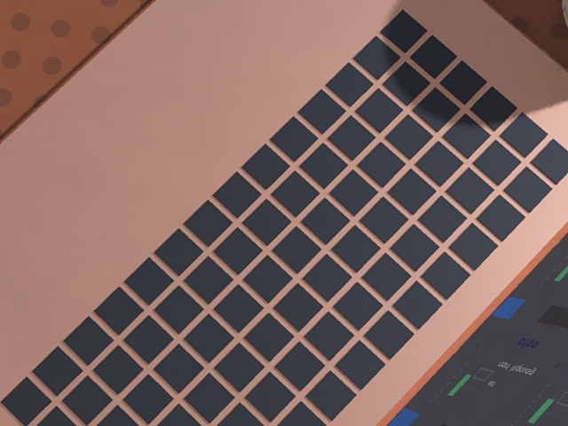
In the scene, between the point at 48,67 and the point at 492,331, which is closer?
the point at 492,331

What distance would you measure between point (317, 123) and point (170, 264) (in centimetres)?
9.5

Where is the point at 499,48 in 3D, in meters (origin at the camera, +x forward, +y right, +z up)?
(0.692, 0.103, 0.078)

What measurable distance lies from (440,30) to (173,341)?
0.644ft

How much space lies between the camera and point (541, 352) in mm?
582

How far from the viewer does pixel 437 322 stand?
65.2 cm

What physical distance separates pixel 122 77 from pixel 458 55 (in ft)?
0.525

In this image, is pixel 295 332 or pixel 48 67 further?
pixel 48 67

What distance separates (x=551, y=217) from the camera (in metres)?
0.667

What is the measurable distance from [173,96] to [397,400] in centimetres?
17.7

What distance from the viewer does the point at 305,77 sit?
2.253 feet

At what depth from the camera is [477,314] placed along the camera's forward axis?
0.653m

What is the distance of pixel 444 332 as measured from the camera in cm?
65.1

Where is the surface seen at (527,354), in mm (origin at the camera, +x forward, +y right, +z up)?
(589, 99, -57)

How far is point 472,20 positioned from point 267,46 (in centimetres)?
9.9

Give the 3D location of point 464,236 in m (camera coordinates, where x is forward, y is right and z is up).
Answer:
(0.663, 0.082, -0.011)

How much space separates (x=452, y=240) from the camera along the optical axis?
0.663 m

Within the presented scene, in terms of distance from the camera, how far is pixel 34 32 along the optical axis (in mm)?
706

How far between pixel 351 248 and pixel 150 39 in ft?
0.460

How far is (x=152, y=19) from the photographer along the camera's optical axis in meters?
0.695
